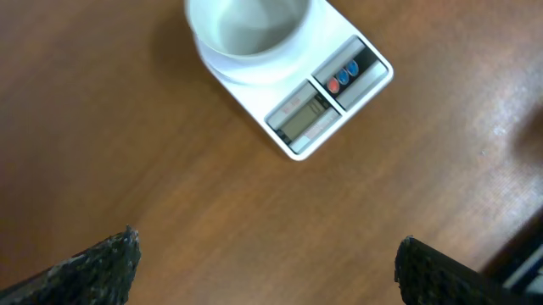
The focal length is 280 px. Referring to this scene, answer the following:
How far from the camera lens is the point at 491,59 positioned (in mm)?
310

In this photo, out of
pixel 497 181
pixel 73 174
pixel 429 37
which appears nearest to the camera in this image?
pixel 497 181

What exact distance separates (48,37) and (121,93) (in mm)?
147

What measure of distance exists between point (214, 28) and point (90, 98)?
202mm

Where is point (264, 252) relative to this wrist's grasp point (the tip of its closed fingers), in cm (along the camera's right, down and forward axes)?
(-0.8, 8.2, 22.4)

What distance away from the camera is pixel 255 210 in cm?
32.5

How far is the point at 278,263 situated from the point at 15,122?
0.405m

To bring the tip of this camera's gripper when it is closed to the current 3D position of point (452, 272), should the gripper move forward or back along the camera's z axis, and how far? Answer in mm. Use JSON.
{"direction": "back", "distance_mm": 24}

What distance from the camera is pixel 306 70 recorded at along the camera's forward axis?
1.018ft

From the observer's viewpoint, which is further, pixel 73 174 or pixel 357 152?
pixel 73 174

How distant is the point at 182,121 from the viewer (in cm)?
34.7

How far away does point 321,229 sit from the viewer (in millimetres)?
314

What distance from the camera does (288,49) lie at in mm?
288

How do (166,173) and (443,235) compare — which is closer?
(443,235)

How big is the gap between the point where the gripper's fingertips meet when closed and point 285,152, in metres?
0.219

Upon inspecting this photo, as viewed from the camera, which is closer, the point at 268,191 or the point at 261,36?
the point at 261,36

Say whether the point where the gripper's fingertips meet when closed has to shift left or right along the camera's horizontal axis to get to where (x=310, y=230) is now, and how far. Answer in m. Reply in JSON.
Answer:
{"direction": "right", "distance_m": 0.045}

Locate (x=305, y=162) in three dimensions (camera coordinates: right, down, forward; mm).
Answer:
(38, 11, 323)

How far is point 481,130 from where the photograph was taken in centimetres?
30.4

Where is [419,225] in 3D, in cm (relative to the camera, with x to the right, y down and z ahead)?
(16.3, 8.0, 30.2)

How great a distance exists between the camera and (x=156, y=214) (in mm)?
339

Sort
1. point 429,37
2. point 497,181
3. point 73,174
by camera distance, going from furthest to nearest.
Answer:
point 73,174 > point 429,37 > point 497,181

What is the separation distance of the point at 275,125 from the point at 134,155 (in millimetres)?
187

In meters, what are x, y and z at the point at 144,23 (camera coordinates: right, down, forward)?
(-0.172, -0.175, 0.369)

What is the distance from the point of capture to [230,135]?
0.338 m

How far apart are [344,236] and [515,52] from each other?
0.284 metres

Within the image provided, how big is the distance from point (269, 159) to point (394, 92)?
0.544 feet
